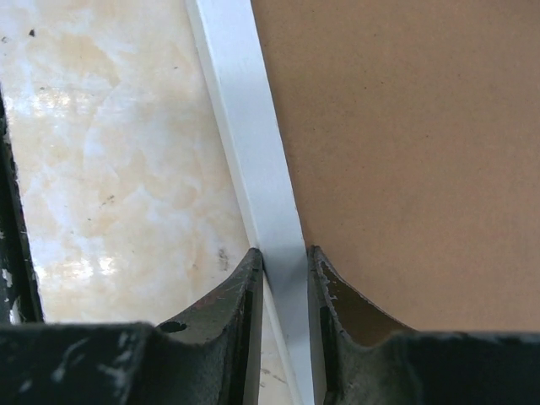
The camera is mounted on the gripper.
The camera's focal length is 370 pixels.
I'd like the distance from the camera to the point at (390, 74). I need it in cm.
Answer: approx. 15.2 cm
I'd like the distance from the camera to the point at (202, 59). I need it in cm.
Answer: approx. 15.1 cm
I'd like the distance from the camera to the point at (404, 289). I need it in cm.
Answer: approx. 17.3 cm
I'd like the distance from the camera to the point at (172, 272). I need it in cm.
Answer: approx. 17.0 cm
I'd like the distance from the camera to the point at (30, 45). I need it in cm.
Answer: approx. 14.1 cm
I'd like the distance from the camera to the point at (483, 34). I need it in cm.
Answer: approx. 16.0 cm
